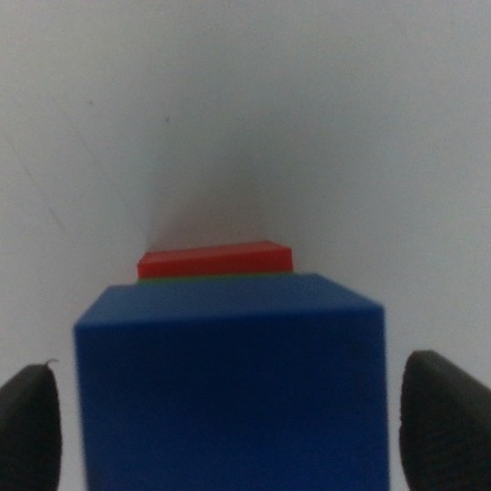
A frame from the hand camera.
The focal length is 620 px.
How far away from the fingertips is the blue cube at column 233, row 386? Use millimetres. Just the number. 3
